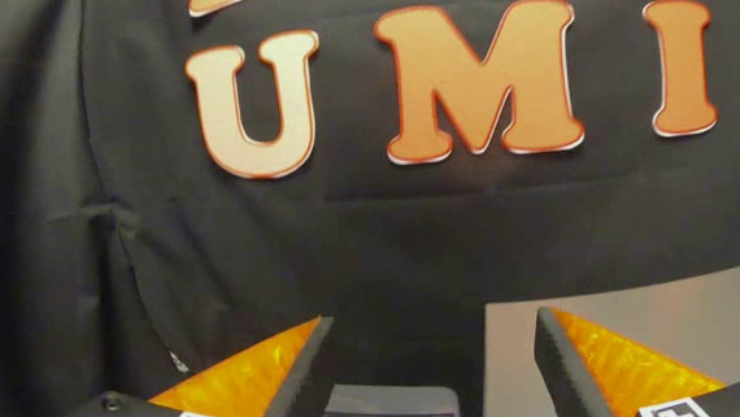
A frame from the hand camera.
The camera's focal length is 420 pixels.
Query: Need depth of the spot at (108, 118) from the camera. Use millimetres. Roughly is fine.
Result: I'd estimate 867mm.
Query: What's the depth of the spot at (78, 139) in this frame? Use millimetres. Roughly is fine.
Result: Approximately 828mm.
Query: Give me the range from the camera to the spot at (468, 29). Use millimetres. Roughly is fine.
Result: 694mm, roughly.
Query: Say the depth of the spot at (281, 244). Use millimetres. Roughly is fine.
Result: Estimated at 907mm.
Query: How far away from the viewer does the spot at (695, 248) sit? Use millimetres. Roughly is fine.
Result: Around 712mm.
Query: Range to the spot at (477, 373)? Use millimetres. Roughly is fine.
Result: 892mm.
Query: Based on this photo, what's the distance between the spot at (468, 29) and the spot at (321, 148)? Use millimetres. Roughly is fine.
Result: They're about 392mm apart.
